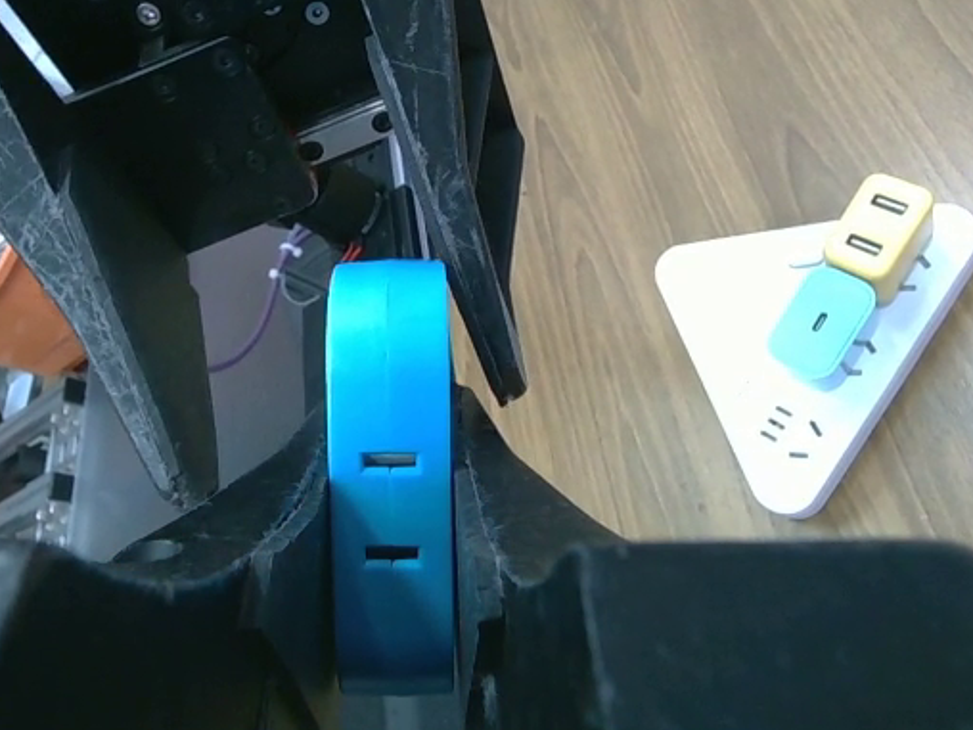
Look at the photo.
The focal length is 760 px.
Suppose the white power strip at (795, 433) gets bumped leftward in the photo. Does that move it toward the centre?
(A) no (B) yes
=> B
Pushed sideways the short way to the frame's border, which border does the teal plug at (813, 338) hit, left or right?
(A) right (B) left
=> A
